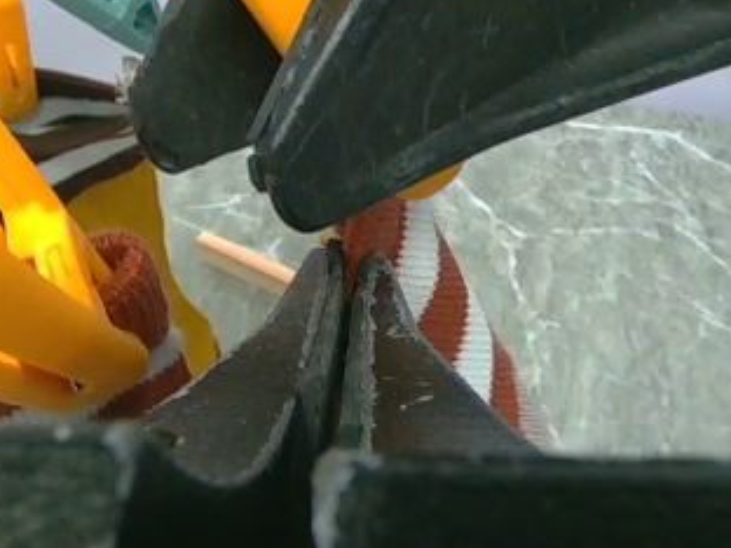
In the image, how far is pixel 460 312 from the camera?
0.166 m

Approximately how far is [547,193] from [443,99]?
671 millimetres

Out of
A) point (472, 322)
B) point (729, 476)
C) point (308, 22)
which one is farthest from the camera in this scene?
point (472, 322)

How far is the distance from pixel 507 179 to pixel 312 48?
0.693 m

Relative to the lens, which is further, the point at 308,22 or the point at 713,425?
the point at 713,425

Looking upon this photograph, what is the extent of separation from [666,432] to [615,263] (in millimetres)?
146

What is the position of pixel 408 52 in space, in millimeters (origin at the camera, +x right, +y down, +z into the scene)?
(5, -25, 102)

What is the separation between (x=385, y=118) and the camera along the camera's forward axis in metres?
0.103

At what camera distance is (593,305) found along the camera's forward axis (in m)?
0.686

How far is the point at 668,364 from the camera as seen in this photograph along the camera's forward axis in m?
0.649

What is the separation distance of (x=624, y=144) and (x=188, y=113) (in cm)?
72.3

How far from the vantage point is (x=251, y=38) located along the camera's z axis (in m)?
0.122

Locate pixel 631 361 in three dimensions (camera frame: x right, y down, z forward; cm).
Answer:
(18.8, 6.1, 65.3)

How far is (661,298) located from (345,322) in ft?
1.996

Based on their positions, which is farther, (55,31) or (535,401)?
(55,31)

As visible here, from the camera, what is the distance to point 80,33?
76.8 centimetres

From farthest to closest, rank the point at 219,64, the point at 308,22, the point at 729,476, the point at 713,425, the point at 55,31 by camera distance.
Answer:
the point at 55,31 → the point at 713,425 → the point at 219,64 → the point at 308,22 → the point at 729,476

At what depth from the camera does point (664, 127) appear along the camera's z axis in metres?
0.801

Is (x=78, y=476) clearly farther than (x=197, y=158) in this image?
No

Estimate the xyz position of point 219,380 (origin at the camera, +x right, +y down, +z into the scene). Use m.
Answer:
(-0.015, 0.011, 0.095)

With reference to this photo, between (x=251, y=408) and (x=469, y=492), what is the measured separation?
2.21 inches

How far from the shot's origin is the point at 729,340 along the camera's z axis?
2.158 ft

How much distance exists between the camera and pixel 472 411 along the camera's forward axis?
87 mm
